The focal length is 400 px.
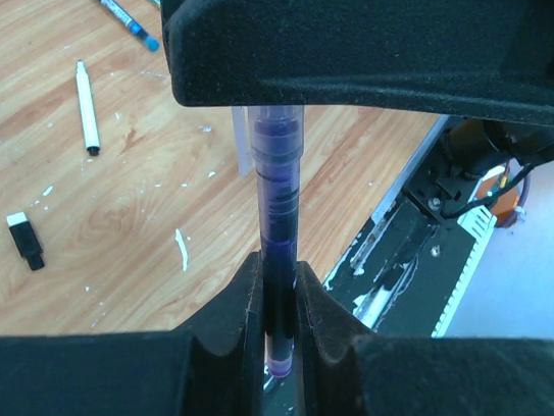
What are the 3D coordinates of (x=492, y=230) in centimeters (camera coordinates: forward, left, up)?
(45.5, -24.9, -2.7)

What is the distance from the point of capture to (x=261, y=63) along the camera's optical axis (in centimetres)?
5.9

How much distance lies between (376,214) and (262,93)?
355mm

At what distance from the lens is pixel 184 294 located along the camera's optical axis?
0.307 metres

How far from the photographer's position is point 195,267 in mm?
317

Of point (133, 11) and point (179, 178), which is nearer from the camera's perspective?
point (179, 178)

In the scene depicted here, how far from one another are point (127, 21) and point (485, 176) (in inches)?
16.49

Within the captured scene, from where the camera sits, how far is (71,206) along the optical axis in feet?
0.976

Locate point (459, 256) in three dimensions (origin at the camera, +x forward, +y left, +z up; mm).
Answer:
(420, -195, -52)

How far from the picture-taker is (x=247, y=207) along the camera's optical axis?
0.350 meters

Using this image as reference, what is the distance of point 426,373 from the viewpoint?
0.103 feet

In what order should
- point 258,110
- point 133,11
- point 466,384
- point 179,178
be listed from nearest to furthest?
point 466,384 → point 258,110 → point 179,178 → point 133,11

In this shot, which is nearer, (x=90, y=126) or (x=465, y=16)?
(x=465, y=16)

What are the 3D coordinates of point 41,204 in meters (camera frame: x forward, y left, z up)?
(0.290, 0.172, 0.003)

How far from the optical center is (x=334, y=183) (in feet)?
1.287

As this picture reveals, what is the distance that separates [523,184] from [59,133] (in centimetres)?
50.8

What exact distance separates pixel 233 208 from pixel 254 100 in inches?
11.16

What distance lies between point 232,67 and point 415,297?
0.370 metres

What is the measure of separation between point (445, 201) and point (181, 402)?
0.435 meters

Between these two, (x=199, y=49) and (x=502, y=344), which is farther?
(x=199, y=49)

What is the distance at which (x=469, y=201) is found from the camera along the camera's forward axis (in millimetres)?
444

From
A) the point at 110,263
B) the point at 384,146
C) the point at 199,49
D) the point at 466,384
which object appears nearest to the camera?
the point at 466,384

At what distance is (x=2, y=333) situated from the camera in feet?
0.845
